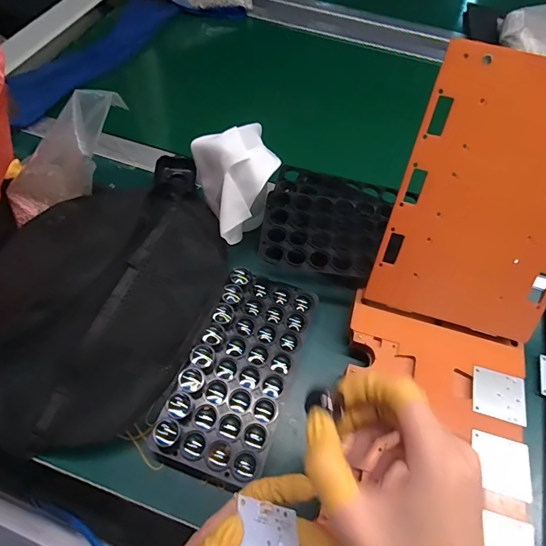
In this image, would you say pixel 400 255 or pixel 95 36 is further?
pixel 95 36

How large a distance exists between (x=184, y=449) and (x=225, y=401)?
0.170 ft

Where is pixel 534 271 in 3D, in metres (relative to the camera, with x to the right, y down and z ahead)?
(0.238, -0.002, 0.349)

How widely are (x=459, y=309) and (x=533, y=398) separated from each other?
0.126 metres

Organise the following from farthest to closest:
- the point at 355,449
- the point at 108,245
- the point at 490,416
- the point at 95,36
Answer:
1. the point at 95,36
2. the point at 108,245
3. the point at 490,416
4. the point at 355,449

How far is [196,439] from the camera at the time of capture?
0.335m

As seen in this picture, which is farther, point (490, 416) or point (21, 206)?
point (21, 206)

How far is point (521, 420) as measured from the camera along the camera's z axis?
0.343 meters

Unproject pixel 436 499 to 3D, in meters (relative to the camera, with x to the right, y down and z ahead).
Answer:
(0.075, 0.104, 0.175)

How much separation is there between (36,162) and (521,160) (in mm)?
469

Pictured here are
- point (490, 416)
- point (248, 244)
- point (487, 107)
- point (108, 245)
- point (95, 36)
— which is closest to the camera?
point (487, 107)

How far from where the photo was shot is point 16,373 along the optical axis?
0.353 metres

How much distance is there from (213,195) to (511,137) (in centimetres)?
28.5

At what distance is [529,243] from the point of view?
0.343 meters

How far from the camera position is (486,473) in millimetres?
323

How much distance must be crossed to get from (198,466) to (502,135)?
0.377 metres

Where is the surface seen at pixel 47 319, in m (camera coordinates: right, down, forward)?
(-0.225, 0.047, 0.382)

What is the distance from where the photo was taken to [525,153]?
320mm

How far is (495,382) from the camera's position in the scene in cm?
36.0

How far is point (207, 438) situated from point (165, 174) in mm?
330

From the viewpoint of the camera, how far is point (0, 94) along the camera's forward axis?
315 millimetres

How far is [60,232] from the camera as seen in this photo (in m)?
0.421

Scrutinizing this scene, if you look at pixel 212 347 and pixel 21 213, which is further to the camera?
pixel 21 213
